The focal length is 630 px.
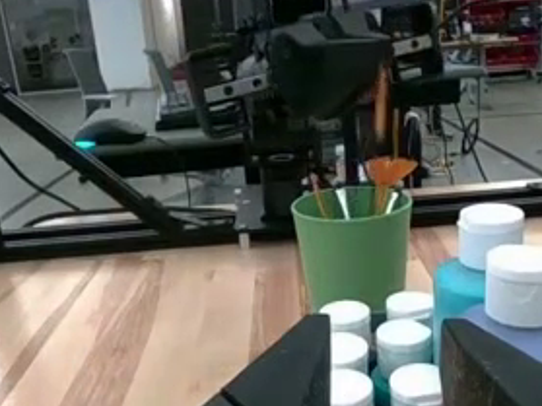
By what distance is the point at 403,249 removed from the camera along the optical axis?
0.437 metres

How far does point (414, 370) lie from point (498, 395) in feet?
0.647

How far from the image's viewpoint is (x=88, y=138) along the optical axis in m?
1.134

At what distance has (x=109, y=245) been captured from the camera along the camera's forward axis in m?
0.771

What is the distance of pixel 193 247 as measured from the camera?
29.83 inches

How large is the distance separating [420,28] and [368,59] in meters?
0.106

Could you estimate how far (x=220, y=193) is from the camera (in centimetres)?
103.6

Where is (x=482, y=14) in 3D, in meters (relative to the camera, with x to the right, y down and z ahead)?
(1.689, -1.498, 4.921)

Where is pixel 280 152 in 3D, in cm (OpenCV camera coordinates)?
(1.3, -5.9, 74.3)

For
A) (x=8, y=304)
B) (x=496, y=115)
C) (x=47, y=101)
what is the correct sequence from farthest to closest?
(x=496, y=115), (x=47, y=101), (x=8, y=304)

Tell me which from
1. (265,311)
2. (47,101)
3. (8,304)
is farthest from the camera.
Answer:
(47,101)

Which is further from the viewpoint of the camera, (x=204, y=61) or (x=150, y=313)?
(x=150, y=313)

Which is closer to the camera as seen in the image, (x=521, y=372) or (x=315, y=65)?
(x=521, y=372)

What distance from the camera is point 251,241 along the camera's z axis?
75.7 centimetres

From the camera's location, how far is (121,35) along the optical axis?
4669 millimetres

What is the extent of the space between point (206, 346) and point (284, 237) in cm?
26.2

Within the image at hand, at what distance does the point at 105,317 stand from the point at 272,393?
1.795 ft

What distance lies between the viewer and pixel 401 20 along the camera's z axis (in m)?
0.452

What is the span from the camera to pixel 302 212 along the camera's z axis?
47.1 cm

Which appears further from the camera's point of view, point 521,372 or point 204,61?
point 204,61

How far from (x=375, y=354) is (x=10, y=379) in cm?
32.0

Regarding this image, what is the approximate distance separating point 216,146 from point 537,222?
551 mm

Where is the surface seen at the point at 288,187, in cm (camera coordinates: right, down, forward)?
(2.3, -1.8, 75.3)
